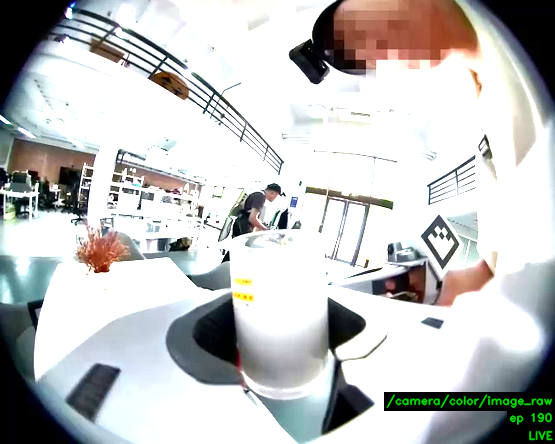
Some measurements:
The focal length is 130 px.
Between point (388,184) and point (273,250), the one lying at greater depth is point (388,184).
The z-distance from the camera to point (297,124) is 4.8m.
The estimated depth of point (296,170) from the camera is 5.0m.
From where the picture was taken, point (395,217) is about 3.7m away.
